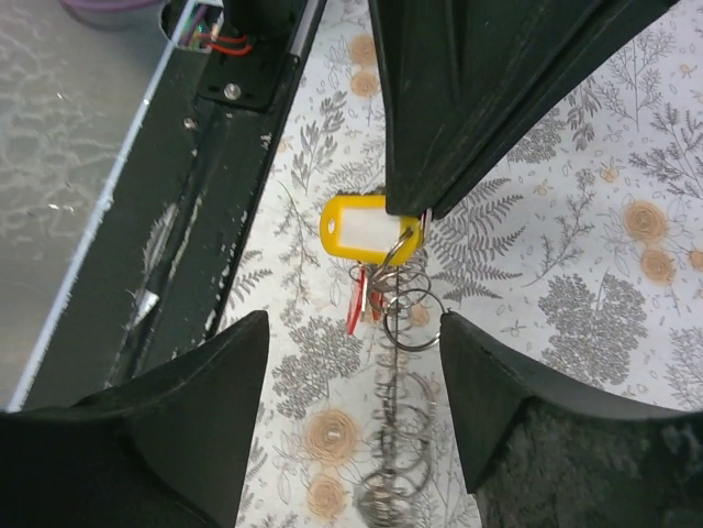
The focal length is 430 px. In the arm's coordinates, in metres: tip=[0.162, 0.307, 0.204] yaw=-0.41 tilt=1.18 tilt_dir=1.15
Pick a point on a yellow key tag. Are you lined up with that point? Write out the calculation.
Yellow key tag: pixel (357, 230)
Spot straight below the gripper: (351, 368)
Error right in the image: about 0.002 m
Error up in the image: about 0.029 m
Image right, in the arm's axes = (cos(yaw), sin(yaw)) = (cos(-0.41), sin(-0.41)) = (0.917, -0.399)
Image up, in the arm's axes = (-sin(yaw), cos(yaw)) = (0.399, 0.917)
Move = error right * image right + error up * image up = 0.002 * (0.917, -0.399) + 0.029 * (0.399, 0.917) = (0.013, 0.026) m
Target = tip + move = (0.162, 0.307) + (0.013, 0.026) = (0.175, 0.333) m
Length of the move = sqrt(0.013^2 + 0.026^2) = 0.029 m
Lined up (within 0.02 m)? 0.029 >= 0.02, so no
